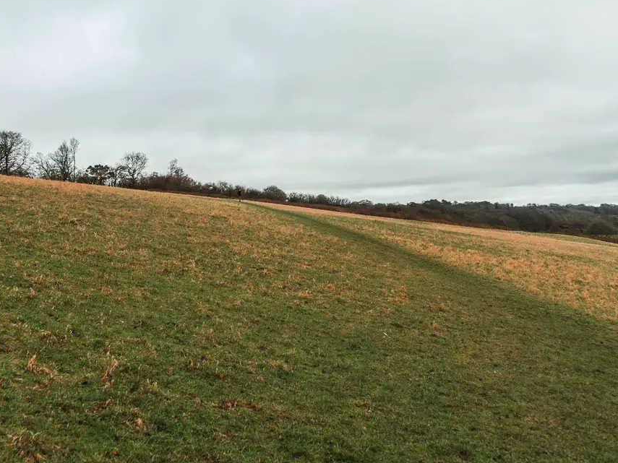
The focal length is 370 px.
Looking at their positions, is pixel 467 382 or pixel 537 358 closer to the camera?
pixel 467 382

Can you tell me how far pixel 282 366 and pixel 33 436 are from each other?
18.3 ft

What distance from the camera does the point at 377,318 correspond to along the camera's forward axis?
15.3 metres

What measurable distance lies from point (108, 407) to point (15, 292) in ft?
20.8

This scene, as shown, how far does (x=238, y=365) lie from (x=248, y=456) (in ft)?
11.2

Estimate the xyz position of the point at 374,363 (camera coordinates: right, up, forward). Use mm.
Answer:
(2008, -4035, 11277)

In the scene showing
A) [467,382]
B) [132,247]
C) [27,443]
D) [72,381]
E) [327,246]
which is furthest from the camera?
[327,246]

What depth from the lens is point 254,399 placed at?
8.52 metres

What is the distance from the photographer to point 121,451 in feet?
20.1

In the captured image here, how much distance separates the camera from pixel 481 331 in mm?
15207

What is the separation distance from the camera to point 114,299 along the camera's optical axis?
12343 millimetres

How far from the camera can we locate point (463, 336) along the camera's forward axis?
1437cm

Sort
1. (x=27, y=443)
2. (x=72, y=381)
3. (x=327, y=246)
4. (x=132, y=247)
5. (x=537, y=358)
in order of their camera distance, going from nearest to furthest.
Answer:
1. (x=27, y=443)
2. (x=72, y=381)
3. (x=537, y=358)
4. (x=132, y=247)
5. (x=327, y=246)

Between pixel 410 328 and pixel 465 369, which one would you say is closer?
pixel 465 369

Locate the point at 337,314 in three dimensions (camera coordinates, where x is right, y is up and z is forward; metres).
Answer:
(1.18, -3.38, 15.05)

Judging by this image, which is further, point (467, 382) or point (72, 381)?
point (467, 382)

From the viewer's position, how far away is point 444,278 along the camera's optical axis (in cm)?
2340

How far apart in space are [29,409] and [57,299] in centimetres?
563

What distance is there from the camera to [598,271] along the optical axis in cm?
2951

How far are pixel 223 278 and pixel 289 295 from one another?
308cm

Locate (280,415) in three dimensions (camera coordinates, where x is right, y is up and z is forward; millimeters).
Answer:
(-592, -3922, 8023)

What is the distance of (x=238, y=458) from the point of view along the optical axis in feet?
21.5

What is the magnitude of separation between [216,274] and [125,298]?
482 centimetres
